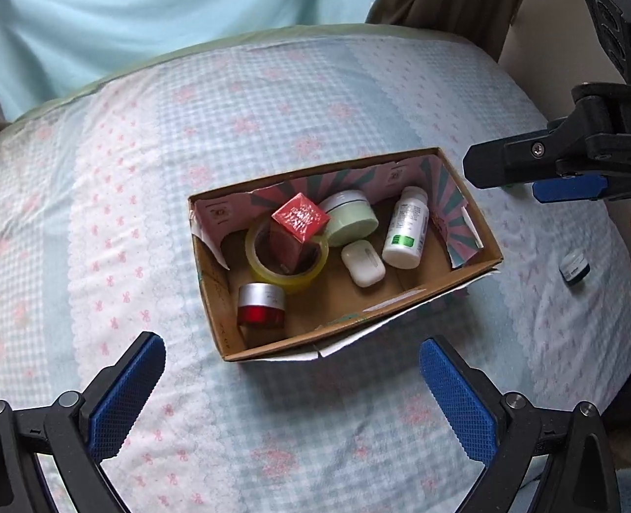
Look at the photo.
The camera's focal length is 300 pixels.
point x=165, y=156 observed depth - 42.2 cm
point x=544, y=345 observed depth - 36.0 cm
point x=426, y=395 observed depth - 32.9 cm
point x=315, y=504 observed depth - 26.2 cm
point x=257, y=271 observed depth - 32.6 cm
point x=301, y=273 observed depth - 33.7 cm
